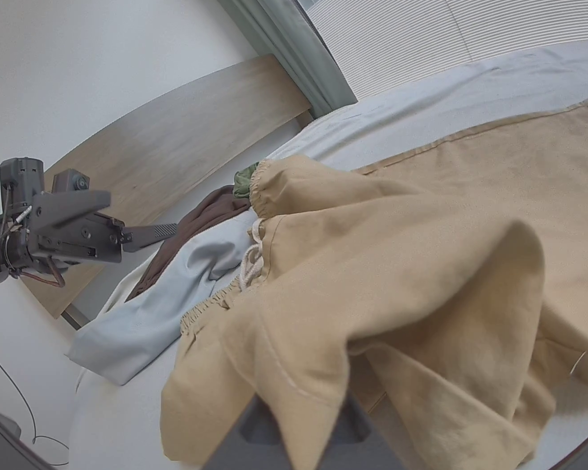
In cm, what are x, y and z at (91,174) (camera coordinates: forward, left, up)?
(63.1, 70.4, 20.6)

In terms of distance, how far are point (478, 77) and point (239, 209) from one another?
61.0cm

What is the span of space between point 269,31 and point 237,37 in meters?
0.220

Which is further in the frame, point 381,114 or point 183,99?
point 183,99

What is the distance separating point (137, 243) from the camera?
223 mm

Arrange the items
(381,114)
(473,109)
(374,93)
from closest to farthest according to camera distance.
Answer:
(473,109), (381,114), (374,93)

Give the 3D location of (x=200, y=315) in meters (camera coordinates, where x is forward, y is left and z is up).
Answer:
(0.227, 0.098, -0.085)

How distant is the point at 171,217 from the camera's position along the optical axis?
81.0cm

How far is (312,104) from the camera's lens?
118.2 centimetres

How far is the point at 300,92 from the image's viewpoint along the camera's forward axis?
1.183 meters

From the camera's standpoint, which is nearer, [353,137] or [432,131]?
[432,131]

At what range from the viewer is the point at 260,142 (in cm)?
107.7

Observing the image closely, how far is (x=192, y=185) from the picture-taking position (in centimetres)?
84.1

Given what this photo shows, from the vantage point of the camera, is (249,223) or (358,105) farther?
(358,105)

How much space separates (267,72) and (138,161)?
80.5 centimetres

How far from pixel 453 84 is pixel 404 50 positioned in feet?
1.907

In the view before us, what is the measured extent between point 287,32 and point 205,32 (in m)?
0.436

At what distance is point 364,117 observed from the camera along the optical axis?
617 millimetres

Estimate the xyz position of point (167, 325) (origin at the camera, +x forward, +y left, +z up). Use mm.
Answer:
(255, 157, -112)

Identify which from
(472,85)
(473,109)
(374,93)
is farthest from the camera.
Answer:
(374,93)

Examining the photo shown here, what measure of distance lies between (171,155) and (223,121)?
28.1 centimetres

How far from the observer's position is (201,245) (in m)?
0.315

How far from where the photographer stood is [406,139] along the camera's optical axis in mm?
319
